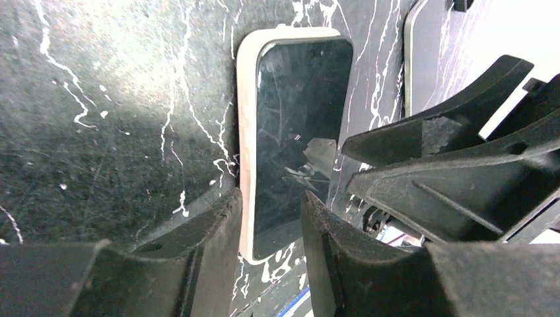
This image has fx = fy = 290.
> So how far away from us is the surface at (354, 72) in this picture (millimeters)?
219 millimeters.
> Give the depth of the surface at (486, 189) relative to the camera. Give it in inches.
5.9 inches.
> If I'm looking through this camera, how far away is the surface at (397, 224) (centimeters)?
44.7 centimeters.
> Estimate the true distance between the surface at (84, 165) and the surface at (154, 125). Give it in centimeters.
2.9 centimeters.
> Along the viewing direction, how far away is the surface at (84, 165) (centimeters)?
10.3 centimeters.
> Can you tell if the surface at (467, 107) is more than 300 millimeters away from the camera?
No.
